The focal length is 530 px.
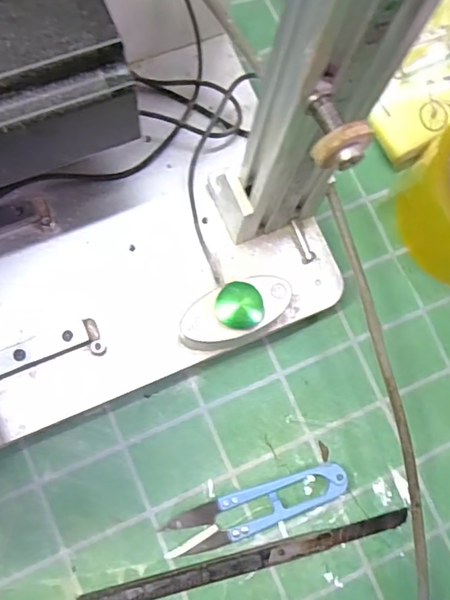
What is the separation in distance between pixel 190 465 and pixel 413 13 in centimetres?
22.7

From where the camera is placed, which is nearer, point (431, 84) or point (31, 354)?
point (31, 354)

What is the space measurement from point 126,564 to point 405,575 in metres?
0.153

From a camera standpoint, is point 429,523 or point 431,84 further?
point 431,84

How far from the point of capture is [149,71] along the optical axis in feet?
1.034

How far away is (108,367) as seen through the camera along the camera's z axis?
0.273 m

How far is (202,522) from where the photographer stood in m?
0.276

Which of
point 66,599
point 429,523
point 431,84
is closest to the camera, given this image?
point 66,599

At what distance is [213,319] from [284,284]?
4.1 centimetres

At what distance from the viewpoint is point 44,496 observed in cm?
27.3

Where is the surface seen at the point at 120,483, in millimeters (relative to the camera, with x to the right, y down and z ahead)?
(-56, 99, 277)

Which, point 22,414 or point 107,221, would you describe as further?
point 107,221

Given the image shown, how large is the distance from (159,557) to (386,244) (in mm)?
224

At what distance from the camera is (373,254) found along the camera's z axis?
0.325m

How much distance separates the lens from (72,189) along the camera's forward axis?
0.295m

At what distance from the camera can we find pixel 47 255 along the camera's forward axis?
0.282m

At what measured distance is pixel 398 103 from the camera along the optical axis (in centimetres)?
33.2

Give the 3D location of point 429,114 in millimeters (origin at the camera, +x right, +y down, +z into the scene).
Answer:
(126, -114, 332)

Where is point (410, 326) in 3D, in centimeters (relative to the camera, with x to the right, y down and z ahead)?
(11.1, 1.6, 31.3)

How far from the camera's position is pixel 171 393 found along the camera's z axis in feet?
0.960

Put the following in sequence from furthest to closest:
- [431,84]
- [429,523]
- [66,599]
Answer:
[431,84]
[429,523]
[66,599]

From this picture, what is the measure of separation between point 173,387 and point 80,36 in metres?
0.176

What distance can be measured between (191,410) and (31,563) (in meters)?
0.114
